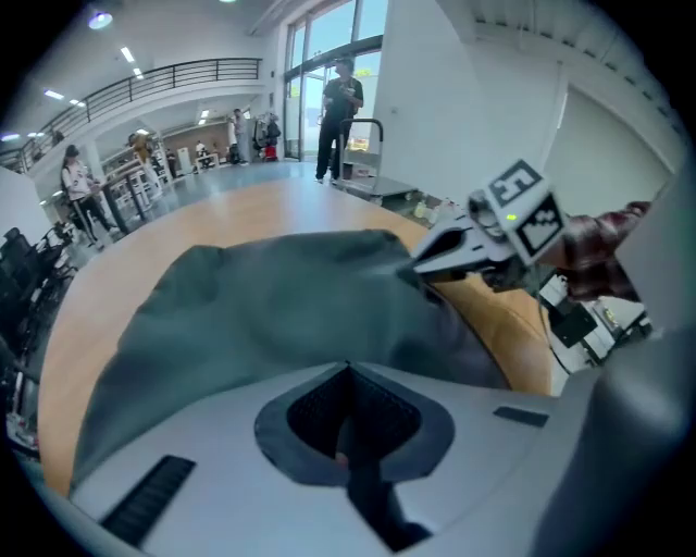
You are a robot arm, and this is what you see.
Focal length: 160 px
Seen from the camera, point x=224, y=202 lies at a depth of 17.0 inches.
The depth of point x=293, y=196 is 18.9 inches.
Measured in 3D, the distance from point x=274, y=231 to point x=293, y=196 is 8.9 inches.
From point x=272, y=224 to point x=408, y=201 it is 88.0 inches.
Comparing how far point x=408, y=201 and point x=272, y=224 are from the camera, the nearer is point x=272, y=224.
